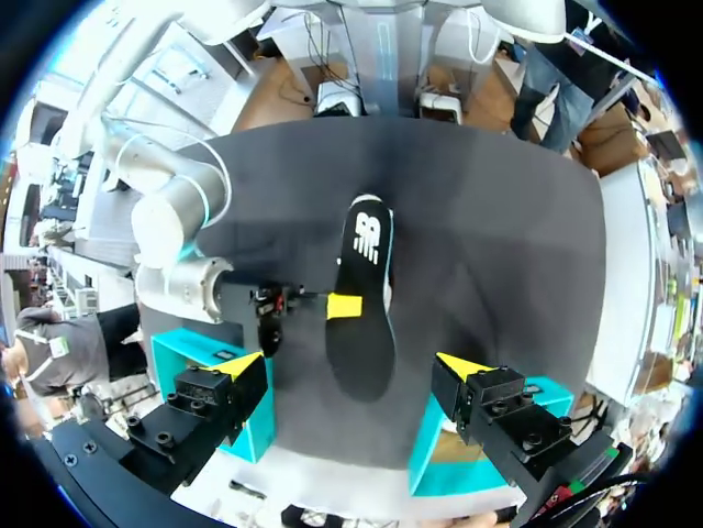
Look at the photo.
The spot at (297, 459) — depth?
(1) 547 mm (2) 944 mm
1
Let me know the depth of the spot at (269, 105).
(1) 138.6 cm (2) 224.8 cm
1
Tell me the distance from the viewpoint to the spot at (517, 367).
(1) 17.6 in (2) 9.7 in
1
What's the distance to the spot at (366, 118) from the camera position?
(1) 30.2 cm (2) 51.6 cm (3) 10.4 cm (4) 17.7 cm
2
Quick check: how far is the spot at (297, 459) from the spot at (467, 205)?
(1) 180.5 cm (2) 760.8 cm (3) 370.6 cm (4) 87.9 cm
4
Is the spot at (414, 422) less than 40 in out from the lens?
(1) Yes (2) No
1
